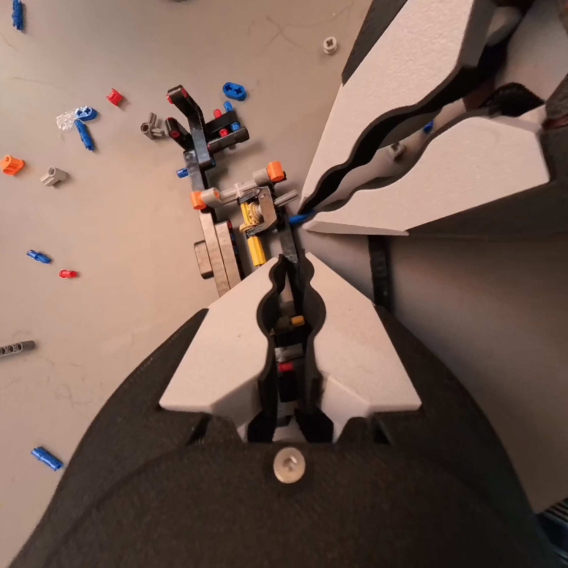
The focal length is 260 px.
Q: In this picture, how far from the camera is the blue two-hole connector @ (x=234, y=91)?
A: approx. 0.165 meters
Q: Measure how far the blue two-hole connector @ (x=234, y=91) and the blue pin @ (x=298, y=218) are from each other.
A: approx. 0.093 meters
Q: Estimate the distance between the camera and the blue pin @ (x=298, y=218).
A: approx. 0.149 meters
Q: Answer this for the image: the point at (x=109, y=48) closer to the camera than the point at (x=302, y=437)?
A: nope
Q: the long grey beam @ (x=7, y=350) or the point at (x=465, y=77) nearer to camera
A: the point at (x=465, y=77)
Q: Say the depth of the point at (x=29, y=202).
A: approx. 0.210 meters
